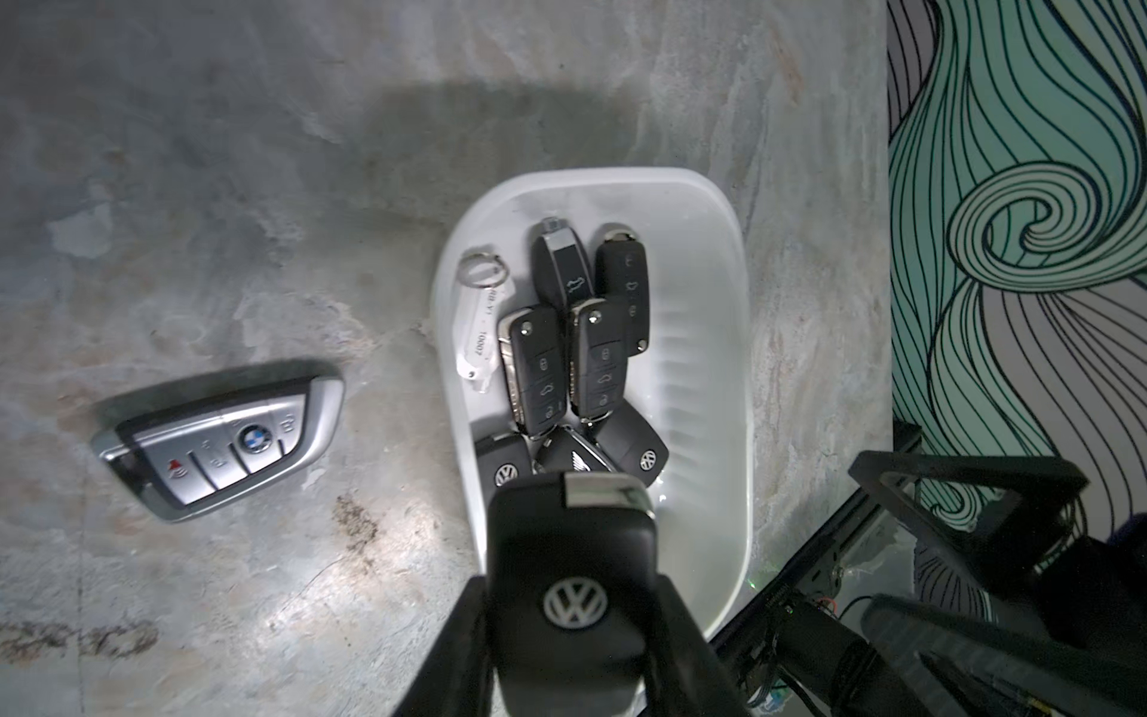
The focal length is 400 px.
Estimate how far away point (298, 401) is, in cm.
16.6
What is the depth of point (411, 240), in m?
0.19
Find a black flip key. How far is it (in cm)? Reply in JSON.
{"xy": [623, 434], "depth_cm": 25.0}
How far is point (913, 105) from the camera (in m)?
0.42
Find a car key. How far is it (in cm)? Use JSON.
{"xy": [527, 330], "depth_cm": 19.8}
